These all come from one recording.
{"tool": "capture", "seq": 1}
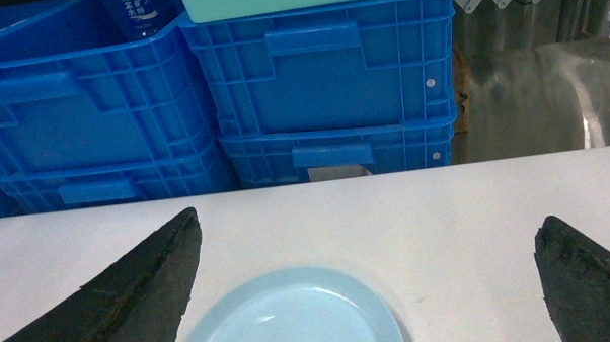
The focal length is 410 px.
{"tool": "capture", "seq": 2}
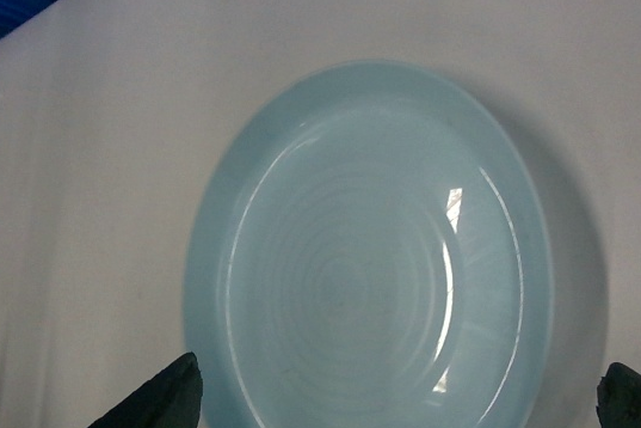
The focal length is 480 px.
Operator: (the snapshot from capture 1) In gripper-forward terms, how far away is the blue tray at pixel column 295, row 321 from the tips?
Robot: About 0.148 m, forward only.
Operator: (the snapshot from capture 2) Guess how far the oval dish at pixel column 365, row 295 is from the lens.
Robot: Depth: 0.200 m.
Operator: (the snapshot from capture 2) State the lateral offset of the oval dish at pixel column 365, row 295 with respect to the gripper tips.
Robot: 0.006 m left or so.
